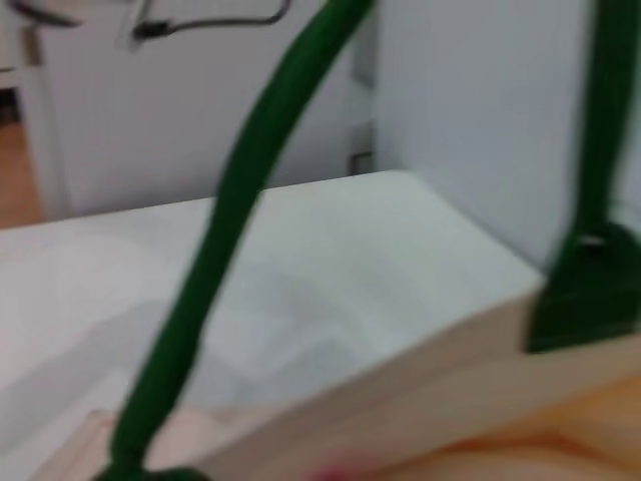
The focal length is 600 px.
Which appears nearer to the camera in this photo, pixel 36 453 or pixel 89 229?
pixel 36 453

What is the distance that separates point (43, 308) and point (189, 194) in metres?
0.26

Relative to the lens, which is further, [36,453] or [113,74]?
[113,74]

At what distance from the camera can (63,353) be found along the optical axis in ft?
1.49

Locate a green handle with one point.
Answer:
(231, 242)

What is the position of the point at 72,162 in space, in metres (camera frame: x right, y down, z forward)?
(-0.270, -0.084, 0.649)

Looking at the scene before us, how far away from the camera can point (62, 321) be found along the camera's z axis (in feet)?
1.60

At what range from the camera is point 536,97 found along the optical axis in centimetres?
56.2

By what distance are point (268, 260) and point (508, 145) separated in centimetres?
26.6

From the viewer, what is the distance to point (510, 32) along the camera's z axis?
58.3cm

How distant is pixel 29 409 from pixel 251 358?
15.0 centimetres

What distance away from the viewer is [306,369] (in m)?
0.44

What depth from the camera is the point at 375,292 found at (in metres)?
0.52

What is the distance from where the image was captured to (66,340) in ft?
1.53

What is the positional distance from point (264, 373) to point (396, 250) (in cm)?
20.4

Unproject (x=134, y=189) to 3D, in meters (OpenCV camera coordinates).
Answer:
(-0.219, -0.059, 0.692)

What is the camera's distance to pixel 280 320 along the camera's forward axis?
1.614 ft

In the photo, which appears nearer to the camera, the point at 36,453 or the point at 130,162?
the point at 36,453
